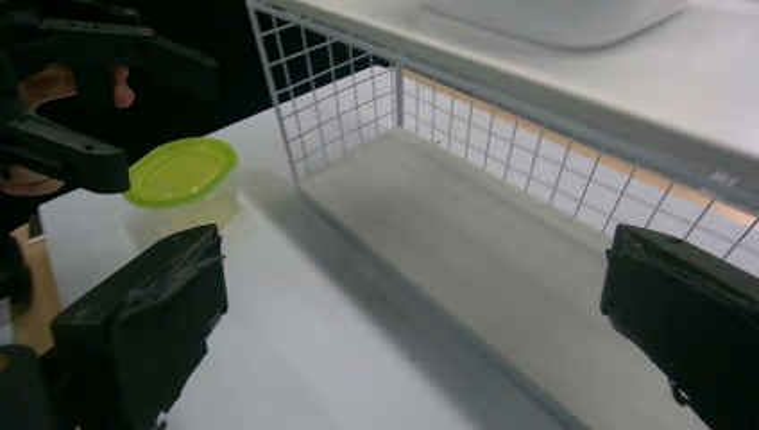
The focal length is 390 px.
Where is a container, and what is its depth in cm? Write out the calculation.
Location: (183, 192)
Opposite edges: (132, 202), (233, 175)
Span in pixels = √((233 − 132)² + (202 − 175)²) = 105 px
True span ≈ 9.0 cm
Distance = focal length × true span ÷ span in pixels = 390 × 9.0 ÷ 105 = 33.4 cm
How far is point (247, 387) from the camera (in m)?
0.276
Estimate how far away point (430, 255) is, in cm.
33.1
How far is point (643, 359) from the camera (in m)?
0.255
